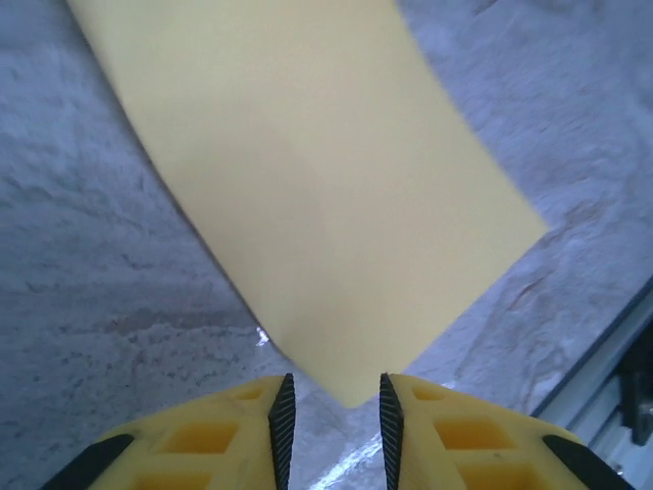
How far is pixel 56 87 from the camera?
0.082 m

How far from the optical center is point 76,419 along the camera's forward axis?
0.288 ft

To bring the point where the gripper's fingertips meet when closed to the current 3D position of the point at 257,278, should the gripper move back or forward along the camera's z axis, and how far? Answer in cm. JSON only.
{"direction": "forward", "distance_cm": 1.8}

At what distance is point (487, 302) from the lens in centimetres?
17.6

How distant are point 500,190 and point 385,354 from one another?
9.1 centimetres

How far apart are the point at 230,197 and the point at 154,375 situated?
0.157ft

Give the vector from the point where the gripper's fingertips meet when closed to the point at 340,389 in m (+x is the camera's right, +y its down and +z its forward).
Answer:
(0.002, 0.012, 0.038)

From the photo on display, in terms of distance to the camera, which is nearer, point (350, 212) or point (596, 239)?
point (350, 212)

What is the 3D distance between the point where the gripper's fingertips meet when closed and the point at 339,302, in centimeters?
3.9

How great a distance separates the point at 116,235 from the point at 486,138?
14.4cm

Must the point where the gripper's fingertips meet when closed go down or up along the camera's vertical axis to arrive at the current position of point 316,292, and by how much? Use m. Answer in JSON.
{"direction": "up", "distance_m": 0.021}

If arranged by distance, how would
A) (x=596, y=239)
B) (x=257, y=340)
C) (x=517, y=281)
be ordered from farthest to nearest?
(x=596, y=239) → (x=517, y=281) → (x=257, y=340)

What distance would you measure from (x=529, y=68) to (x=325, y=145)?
0.123m

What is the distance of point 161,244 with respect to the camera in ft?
0.315

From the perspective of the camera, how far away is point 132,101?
90 mm

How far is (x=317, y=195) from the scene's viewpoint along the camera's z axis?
0.121 m

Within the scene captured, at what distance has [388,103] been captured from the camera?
0.443 ft

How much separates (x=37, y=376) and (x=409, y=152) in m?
0.123

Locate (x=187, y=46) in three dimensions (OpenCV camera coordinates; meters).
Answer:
(-0.035, -0.048, 0.096)

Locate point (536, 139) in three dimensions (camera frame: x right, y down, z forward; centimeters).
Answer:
(9.8, -5.1, 19.1)

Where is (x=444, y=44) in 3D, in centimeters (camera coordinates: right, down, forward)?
(4.2, -7.6, 15.0)

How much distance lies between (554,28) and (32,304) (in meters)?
0.237

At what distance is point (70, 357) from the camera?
0.284 feet

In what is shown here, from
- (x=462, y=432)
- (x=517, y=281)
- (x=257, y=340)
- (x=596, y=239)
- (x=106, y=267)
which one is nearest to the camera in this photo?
(x=462, y=432)

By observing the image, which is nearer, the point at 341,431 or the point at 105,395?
the point at 105,395

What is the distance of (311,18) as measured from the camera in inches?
4.56
